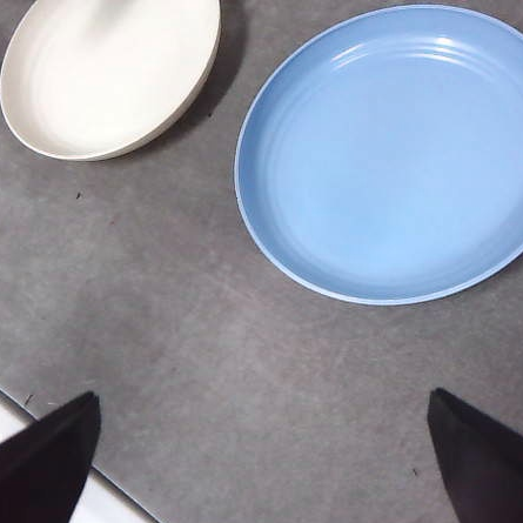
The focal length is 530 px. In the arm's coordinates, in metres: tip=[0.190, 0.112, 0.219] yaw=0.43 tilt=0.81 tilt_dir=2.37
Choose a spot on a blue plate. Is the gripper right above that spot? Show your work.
Blue plate: at (408, 146)
Where the gripper would land: (387, 454)
Offset right in the picture: about 0.030 m
Offset up in the picture: about 0.187 m
Picture right, in the arm's axes = (cos(yaw), sin(yaw)) = (cos(0.43), sin(0.43)) = (0.909, 0.417)
Picture up, in the arm's axes = (-sin(yaw), cos(yaw)) = (-0.417, 0.909)
Move = offset right * picture right + offset up * picture up = 0.030 * (0.909, 0.417) + 0.187 * (-0.417, 0.909) = (-0.051, 0.182) m
New position = tip + move = (0.190, 0.112) + (-0.051, 0.182) = (0.139, 0.294) m
Length of the move = sqrt((-0.051)^2 + 0.182^2) = 0.189 m
Lined up (within 0.02 m)? 0.189 >= 0.02, so no
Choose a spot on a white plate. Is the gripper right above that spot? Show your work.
White plate: at (102, 73)
Where the gripper would land: (387, 454)
Offset right in the picture: about -0.204 m
Offset up in the picture: about 0.299 m
Picture right, in the arm's axes = (cos(yaw), sin(yaw)) = (cos(0.43), sin(0.43)) = (0.909, 0.417)
Picture up, in the arm's axes = (-sin(yaw), cos(yaw)) = (-0.417, 0.909)
Move = offset right * picture right + offset up * picture up = -0.204 * (0.909, 0.417) + 0.299 * (-0.417, 0.909) = (-0.310, 0.187) m
New position = tip + move = (0.190, 0.112) + (-0.310, 0.187) = (-0.120, 0.299) m
Length of the move = sqrt((-0.310)^2 + 0.187^2) = 0.362 m
Lined up (within 0.02 m)? 0.362 >= 0.02, so no
